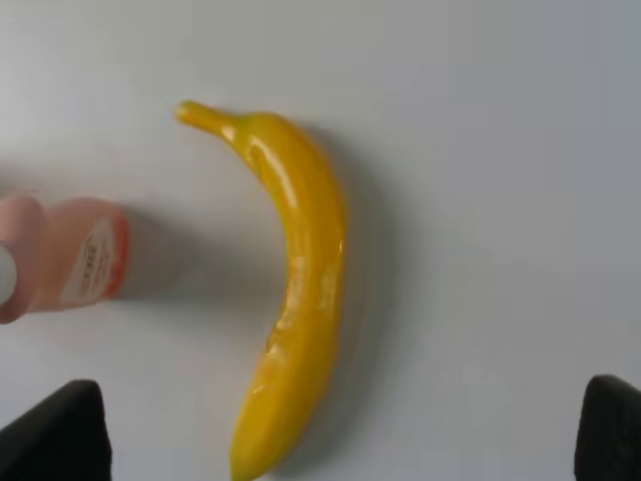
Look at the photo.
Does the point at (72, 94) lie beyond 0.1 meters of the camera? yes
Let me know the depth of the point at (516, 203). 0.330 meters
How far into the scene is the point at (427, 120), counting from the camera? 0.333 meters
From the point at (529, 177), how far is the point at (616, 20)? 0.095 meters
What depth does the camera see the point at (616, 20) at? 0.327 meters
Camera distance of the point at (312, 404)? 0.312 meters
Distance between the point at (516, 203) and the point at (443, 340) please 0.083 meters
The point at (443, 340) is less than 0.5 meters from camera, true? yes
